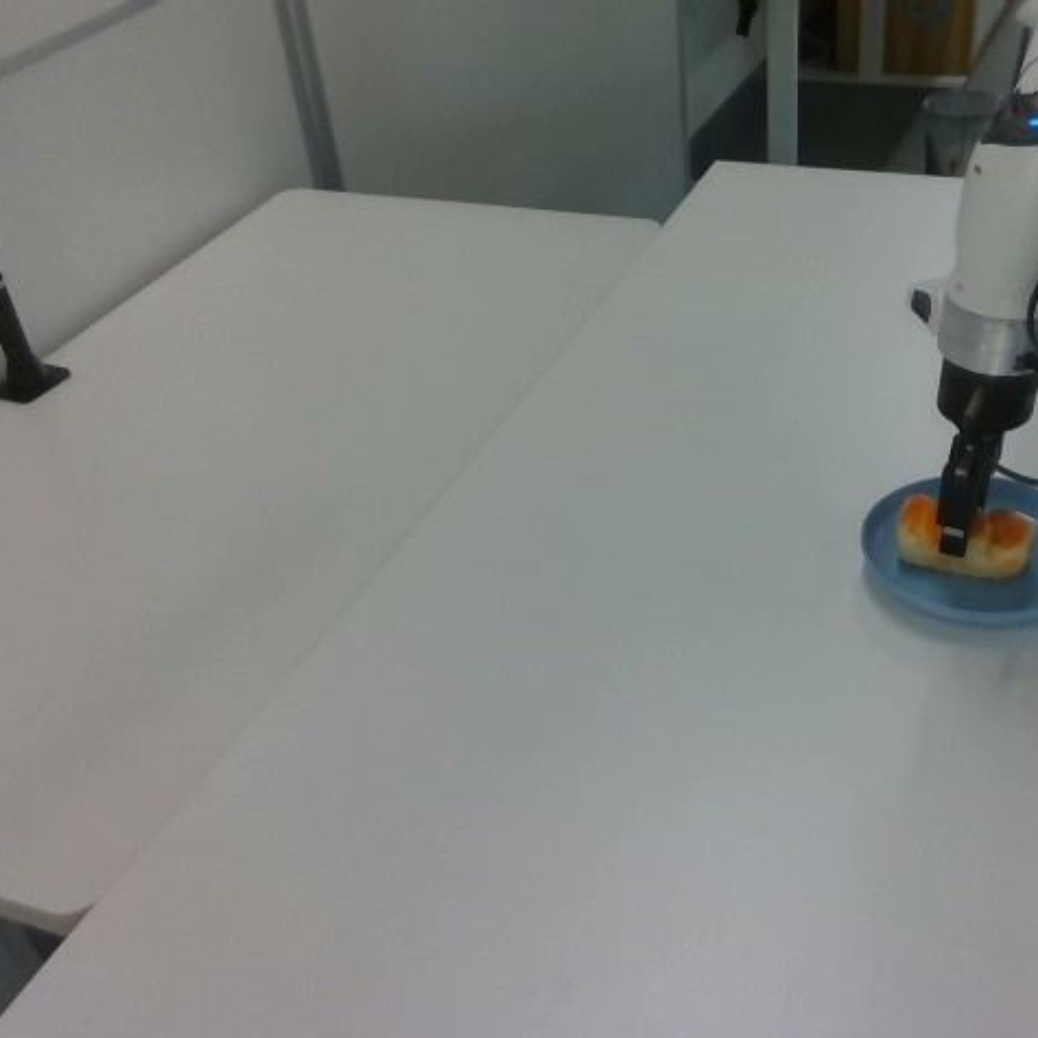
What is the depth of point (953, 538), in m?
1.079
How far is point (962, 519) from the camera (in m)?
1.042
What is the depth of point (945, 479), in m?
1.024
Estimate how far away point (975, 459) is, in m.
1.034
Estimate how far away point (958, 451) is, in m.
1.038
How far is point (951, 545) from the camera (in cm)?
108.3
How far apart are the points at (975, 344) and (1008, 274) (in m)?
0.060
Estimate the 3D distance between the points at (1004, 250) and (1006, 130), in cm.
8.1
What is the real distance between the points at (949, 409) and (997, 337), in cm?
8.2
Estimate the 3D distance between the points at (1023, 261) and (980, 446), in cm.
16.0
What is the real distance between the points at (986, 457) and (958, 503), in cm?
5.0
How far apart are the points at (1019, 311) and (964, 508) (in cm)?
16.2
